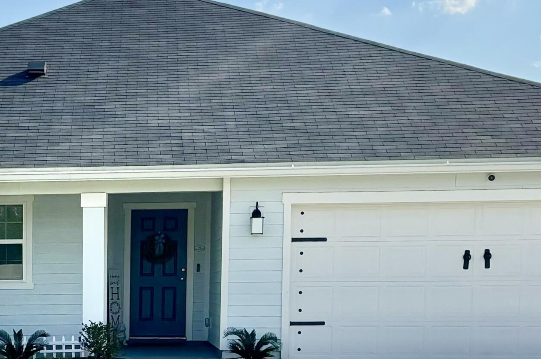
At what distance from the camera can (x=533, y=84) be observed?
13.7 metres

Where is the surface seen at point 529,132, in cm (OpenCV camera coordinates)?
(368, -71, 1203)

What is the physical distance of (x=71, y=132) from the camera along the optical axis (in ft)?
38.0

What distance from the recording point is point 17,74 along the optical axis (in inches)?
522

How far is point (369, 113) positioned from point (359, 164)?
169 centimetres

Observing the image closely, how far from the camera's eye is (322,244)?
1140cm

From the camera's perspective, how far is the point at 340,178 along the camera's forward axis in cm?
1127

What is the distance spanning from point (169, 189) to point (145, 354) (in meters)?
2.41

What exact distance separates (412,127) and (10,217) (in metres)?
6.06

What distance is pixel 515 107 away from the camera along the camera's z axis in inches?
508

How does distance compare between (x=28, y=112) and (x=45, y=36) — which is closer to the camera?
(x=28, y=112)

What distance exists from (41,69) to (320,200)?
17.6ft

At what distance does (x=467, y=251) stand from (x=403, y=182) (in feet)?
4.32

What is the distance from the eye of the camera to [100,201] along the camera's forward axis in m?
10.9

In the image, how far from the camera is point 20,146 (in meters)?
11.2

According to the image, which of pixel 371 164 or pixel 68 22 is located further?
pixel 68 22

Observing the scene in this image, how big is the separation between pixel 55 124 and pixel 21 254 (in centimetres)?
198

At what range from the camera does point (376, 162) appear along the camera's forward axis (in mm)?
11050

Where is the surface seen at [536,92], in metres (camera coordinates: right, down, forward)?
(4.24, -1.42, 13.39)

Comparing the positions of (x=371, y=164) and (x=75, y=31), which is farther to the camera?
(x=75, y=31)

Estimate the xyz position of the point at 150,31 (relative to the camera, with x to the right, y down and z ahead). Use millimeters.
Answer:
(-2271, -2804, 14900)
